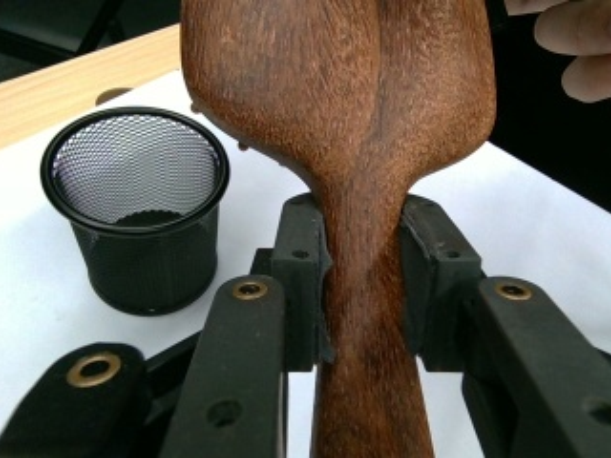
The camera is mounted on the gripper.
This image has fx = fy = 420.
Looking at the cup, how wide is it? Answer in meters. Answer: 0.086
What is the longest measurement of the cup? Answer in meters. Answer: 0.125
